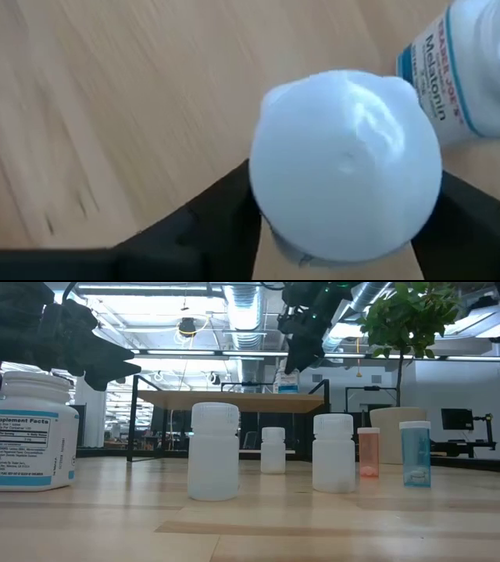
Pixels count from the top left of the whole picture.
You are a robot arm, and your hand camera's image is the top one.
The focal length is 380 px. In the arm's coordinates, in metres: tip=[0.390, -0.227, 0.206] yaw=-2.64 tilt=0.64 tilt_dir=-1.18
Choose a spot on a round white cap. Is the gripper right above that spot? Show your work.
Round white cap: at (343, 177)
Going straight down, the gripper lands at: (331, 174)
Offset right in the image ≈ -0.004 m
Offset up in the image ≈ -0.005 m
Image right, in the arm's axes = (cos(yaw), sin(yaw)) = (cos(-2.64), sin(-2.64)) = (-0.877, -0.481)
Image up, in the arm's axes = (-sin(yaw), cos(yaw)) = (0.481, -0.877)
Move = offset right · image right + offset up · image up = -0.004 · (-0.877, -0.481) + (-0.005) · (0.481, -0.877) = (0.001, 0.006) m
Goal = tip + move = (0.390, -0.227) + (0.001, 0.006) = (0.391, -0.221) m
Length of the move = √(0.001² + 0.006²) = 0.006 m
Lined up (within 0.02 m)? 0.006 < 0.02, so yes
